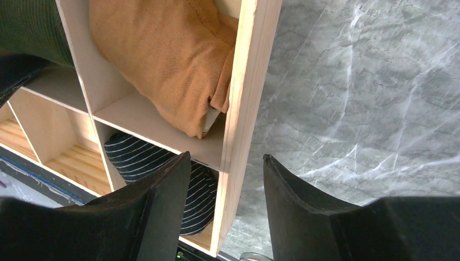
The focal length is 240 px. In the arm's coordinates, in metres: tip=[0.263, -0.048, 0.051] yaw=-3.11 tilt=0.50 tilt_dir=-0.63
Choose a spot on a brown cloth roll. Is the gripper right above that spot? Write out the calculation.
Brown cloth roll: at (165, 40)
Where the gripper would land: (225, 159)
Offset right in the picture ≈ -0.034 m
Offset up in the picture ≈ 0.069 m
Picture right, in the arm's axes = (cos(yaw), sin(yaw)) = (cos(-3.11), sin(-3.11)) = (-1.000, -0.032)
Picture up, in the arm's axes = (-sin(yaw), cos(yaw)) = (0.032, -1.000)
Move = offset right * picture right + offset up * picture up = -0.034 * (-1.000, -0.032) + 0.069 * (0.032, -1.000) = (0.036, -0.068) m
New position = tip + move = (0.263, -0.048) + (0.036, -0.068) = (0.299, -0.116) m
Length of the move = sqrt(0.036^2 + (-0.068)^2) = 0.077 m
Lined up (within 0.02 m)? 0.077 >= 0.02, so no
